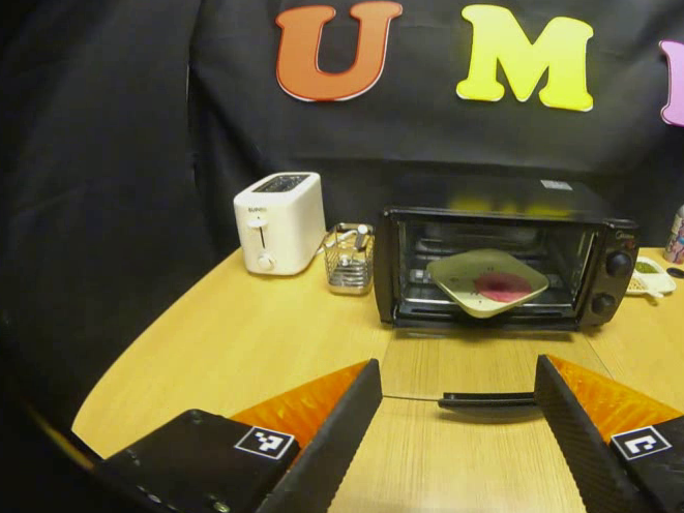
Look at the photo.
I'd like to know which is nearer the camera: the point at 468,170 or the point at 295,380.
Looks like the point at 295,380.

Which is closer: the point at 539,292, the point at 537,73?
The point at 539,292, I think.

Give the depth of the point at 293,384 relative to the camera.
Roughly 368 mm.

